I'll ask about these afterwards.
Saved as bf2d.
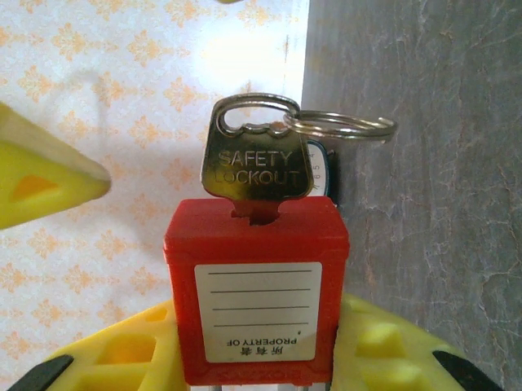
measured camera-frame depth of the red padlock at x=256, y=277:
7 centimeters
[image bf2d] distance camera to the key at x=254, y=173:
7 centimeters
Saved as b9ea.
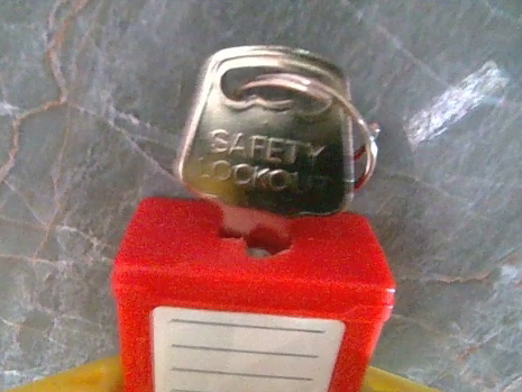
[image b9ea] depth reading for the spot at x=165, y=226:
7 centimeters
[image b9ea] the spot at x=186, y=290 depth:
6 centimeters
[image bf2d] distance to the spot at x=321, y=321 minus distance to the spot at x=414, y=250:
-14 centimeters
